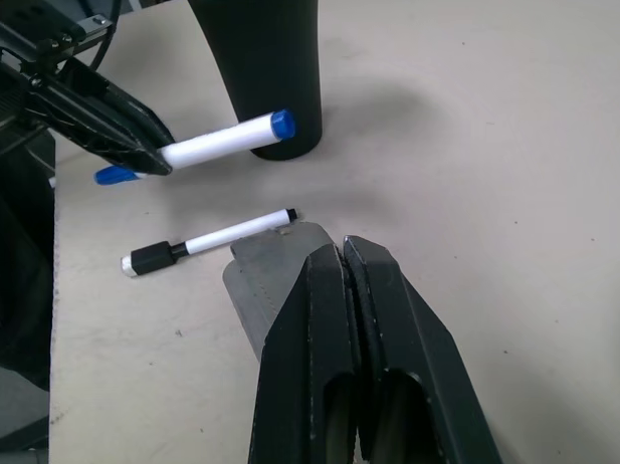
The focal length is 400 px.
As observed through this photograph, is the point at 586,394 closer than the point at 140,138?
Yes

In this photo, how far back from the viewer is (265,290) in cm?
18.1

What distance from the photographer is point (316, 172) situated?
0.283 metres

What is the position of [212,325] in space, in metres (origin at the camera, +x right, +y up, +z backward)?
(-0.052, -0.050, -0.211)

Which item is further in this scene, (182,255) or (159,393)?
(182,255)

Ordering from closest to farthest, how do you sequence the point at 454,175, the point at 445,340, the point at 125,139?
1. the point at 445,340
2. the point at 125,139
3. the point at 454,175

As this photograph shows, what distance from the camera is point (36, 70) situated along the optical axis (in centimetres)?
18.5

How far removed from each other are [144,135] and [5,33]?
73 mm

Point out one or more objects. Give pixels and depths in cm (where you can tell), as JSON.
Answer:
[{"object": "table", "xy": [511, 173]}, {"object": "black-capped marker", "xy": [205, 242], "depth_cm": 24.5}, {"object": "black cup", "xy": [262, 68]}, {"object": "grey case", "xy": [274, 278], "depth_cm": 18.4}, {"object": "blue-capped marker", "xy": [223, 140], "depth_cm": 21.5}]

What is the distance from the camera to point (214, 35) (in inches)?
8.89

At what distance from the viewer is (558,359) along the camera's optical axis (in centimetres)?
17.1

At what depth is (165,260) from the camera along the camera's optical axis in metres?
0.239

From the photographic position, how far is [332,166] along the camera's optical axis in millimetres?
285

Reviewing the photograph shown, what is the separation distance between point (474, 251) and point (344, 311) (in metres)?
0.170

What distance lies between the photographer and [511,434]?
15.4 centimetres

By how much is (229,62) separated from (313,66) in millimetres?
56

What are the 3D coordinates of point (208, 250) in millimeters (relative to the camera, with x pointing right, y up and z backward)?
(-64, -12, -248)

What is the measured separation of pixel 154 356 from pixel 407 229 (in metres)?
0.157
